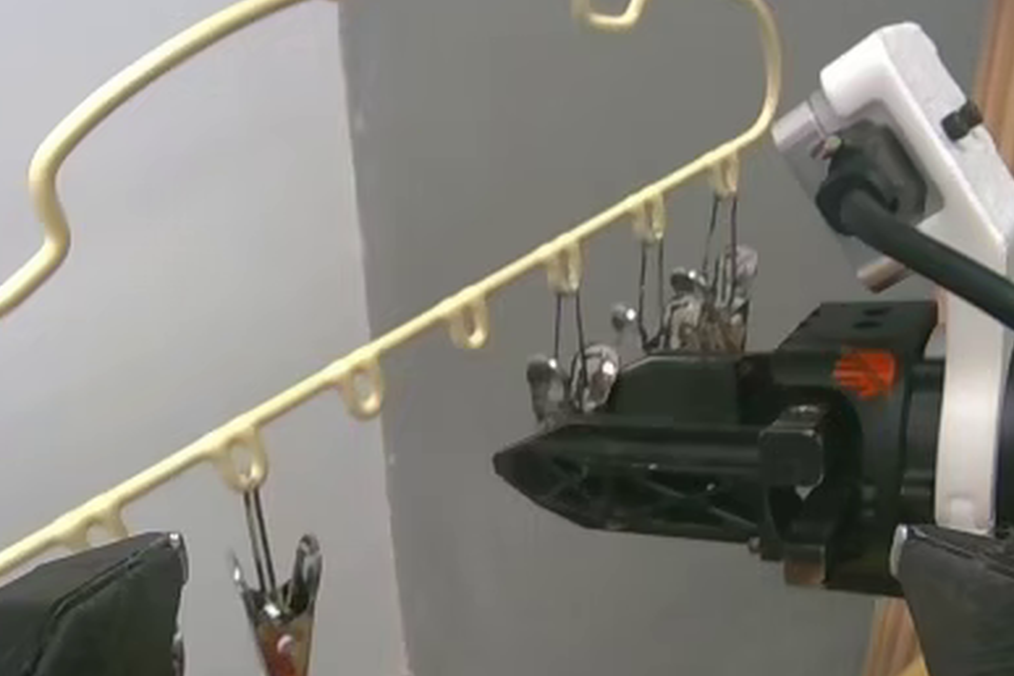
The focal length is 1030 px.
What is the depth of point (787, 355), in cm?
21.6
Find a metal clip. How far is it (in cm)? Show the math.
Location: (292, 624)
Endpoints: (242, 600), (315, 600)
Apparent span = 315 - 242 = 73 px
True span ~ 1.5 cm
Depth = focal length * true span / apparent span = 1030 * 1.5 / 73 = 21.2 cm
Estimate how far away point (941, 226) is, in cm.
18.9
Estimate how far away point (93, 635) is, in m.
0.080
